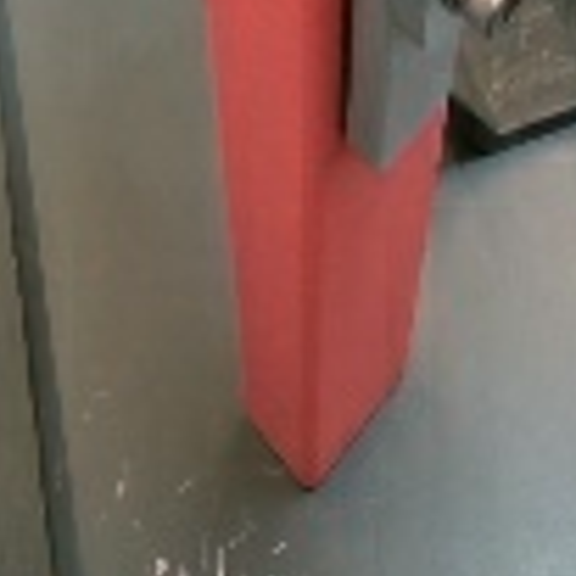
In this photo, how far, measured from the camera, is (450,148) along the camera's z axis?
276 millimetres

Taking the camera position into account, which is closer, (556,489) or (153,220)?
(556,489)

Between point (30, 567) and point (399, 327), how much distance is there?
0.101 m

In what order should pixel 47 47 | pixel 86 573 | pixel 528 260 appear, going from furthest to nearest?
pixel 47 47
pixel 528 260
pixel 86 573

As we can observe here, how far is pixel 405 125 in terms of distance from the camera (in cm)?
14.6

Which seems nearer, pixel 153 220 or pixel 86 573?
pixel 86 573

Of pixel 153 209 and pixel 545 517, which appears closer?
pixel 545 517

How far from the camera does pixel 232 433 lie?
0.241 m

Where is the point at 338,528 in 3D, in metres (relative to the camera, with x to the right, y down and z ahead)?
(0.013, 0.046, 0.230)

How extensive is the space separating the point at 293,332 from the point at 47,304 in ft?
0.327

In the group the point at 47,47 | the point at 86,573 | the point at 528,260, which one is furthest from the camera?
the point at 47,47

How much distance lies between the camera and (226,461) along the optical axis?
238mm

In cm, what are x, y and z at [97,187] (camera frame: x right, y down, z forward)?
(-6.0, -2.4, 27.5)

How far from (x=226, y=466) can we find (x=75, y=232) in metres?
0.076

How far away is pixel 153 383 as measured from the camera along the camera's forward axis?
24.8 centimetres

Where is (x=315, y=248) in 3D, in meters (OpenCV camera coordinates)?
(0.005, -0.006, 0.169)

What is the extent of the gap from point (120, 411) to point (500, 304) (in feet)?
0.362

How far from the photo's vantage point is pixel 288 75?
140 mm

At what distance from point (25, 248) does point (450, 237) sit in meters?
0.130

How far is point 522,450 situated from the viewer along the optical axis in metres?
0.236

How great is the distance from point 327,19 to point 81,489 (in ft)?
0.467

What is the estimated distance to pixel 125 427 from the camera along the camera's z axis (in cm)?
24.3

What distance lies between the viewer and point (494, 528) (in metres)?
0.228
